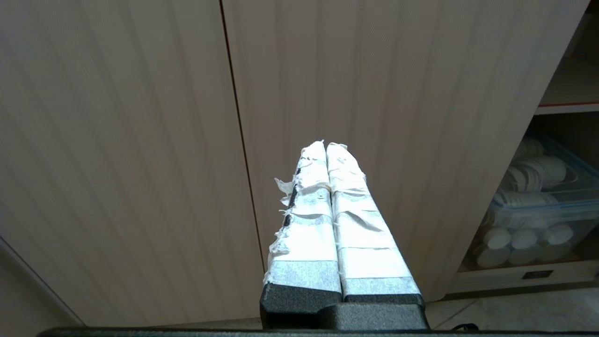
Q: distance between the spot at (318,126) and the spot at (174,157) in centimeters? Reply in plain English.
~19.9 cm

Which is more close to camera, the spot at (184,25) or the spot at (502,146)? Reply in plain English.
Pretty sure it's the spot at (184,25).

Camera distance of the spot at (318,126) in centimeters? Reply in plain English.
Close to 41.2 cm.

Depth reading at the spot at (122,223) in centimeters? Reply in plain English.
Its depth is about 48.5 cm.

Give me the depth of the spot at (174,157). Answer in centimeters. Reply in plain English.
The depth is 41.7 cm.

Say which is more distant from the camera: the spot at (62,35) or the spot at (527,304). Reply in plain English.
I think the spot at (527,304).

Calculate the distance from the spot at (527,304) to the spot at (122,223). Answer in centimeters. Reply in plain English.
I get 94.4 cm.

